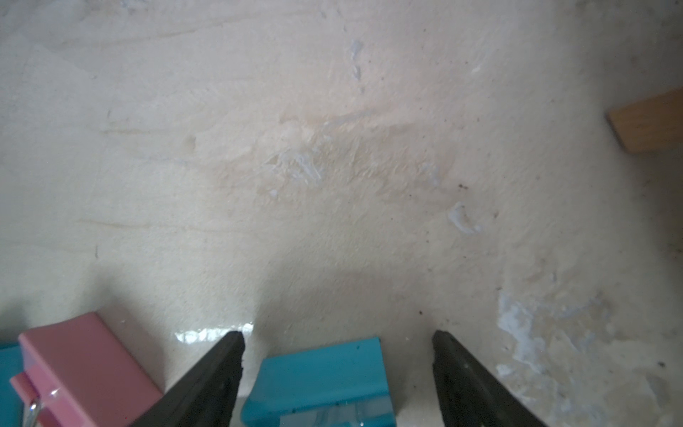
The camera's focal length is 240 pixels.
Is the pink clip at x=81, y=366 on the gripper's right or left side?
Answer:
My answer: left.
